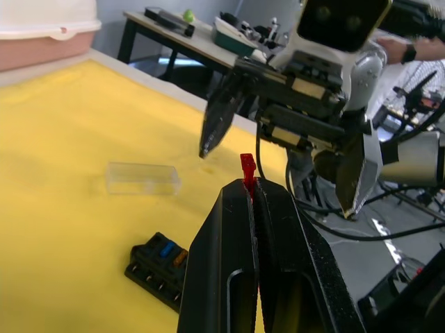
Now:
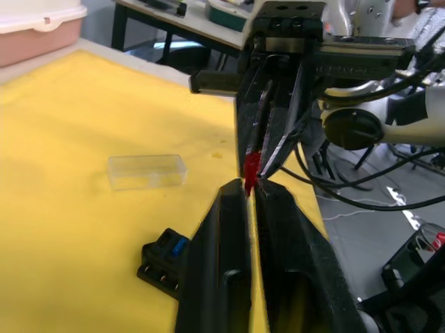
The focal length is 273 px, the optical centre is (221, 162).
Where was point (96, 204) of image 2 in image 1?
[93, 204]
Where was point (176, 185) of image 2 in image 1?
[169, 195]
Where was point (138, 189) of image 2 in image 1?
[132, 195]
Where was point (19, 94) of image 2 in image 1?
[29, 95]
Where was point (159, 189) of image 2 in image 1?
[152, 197]
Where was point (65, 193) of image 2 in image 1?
[64, 192]
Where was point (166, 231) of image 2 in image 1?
[156, 235]
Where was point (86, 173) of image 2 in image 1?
[85, 174]
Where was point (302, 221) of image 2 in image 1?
on the gripper
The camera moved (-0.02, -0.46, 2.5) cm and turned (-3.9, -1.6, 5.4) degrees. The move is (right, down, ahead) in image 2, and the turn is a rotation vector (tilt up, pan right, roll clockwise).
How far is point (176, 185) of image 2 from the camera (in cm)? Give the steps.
Match in image 1: (169, 195)
Lens distortion: small
With the camera's turn undone = (169, 195) rotated by (3.9, 1.6, -5.4) degrees = (180, 181)
Parallax in x = 180 - 176 = 4 px, too small to triangulate
Estimated depth: about 34.4 cm
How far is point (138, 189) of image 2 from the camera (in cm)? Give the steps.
Match in image 1: (132, 195)
Lens distortion: small
With the camera's turn undone = (132, 195) rotated by (3.9, 1.6, -5.4) degrees = (143, 184)
Parallax in x = 143 - 138 = 5 px, too small to triangulate
Estimated depth: about 31.7 cm
